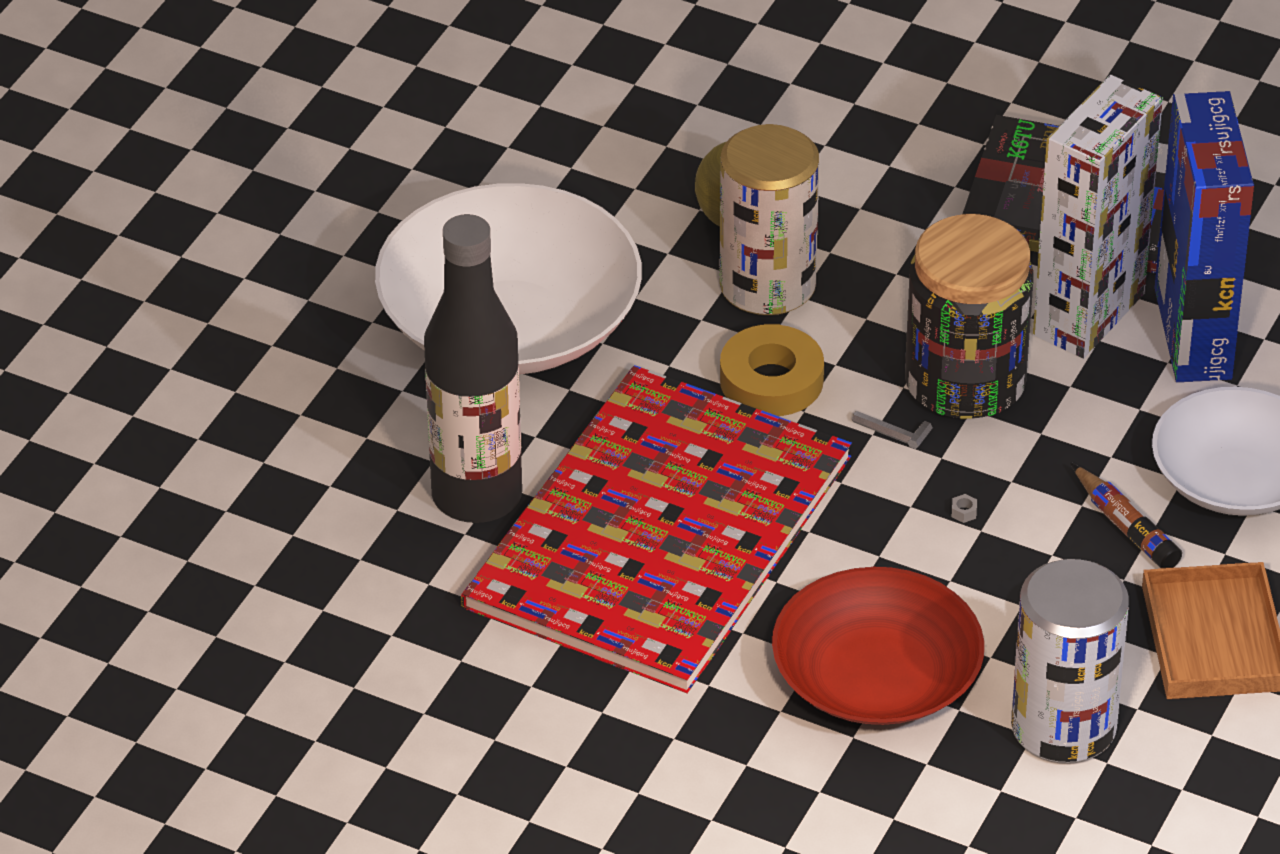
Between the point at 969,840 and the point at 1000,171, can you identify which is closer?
the point at 969,840

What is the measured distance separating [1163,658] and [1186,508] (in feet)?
0.493

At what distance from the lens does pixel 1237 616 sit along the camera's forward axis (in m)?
3.101

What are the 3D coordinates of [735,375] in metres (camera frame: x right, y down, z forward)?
(0.064, -0.034, 3.238)

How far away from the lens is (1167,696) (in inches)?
120.20

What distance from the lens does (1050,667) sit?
2956 millimetres

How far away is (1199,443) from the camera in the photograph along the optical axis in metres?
3.209

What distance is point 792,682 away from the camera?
9.937 feet

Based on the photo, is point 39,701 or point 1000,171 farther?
point 1000,171

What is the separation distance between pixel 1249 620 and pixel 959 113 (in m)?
0.524

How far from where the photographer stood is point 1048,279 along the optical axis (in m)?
3.248

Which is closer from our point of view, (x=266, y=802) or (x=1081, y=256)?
(x=266, y=802)

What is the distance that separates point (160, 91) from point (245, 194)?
0.130 metres

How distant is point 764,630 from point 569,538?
0.472 ft

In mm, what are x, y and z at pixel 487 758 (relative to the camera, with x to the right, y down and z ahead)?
(-95, 207, 3022)

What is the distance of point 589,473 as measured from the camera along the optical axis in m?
3.181

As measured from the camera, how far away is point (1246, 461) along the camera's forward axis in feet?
10.497
